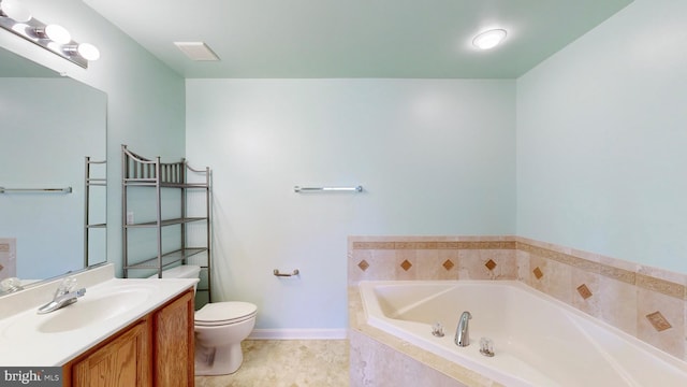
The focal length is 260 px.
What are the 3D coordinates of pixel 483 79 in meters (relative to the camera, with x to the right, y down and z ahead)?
(1.23, -1.01, 2.25)

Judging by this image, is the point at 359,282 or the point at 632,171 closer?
the point at 632,171

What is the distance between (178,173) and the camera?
2.18m

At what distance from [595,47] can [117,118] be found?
298cm

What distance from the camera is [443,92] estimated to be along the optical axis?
2.26m

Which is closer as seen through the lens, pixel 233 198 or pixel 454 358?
pixel 454 358

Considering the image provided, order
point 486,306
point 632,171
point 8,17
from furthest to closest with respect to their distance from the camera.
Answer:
point 486,306 → point 632,171 → point 8,17

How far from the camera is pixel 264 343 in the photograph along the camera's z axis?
7.23ft

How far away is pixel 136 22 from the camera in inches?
60.1

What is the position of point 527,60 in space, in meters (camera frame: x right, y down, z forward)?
(1.40, -1.00, 1.94)

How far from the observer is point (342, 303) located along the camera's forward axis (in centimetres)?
230

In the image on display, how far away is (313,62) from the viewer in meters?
1.99

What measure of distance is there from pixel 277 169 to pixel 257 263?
859 mm

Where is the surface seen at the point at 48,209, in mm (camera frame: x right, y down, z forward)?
(-1390, 73, 1206)

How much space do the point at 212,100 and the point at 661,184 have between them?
2.99 m

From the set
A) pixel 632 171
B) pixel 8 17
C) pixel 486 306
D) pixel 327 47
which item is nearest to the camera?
pixel 8 17

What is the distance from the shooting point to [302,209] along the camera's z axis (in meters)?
2.28

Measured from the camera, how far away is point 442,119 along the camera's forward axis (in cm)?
227

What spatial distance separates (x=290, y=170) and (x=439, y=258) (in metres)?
1.54

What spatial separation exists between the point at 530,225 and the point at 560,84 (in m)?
1.08

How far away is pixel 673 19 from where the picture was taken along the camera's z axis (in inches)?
47.0

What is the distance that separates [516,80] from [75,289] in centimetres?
340
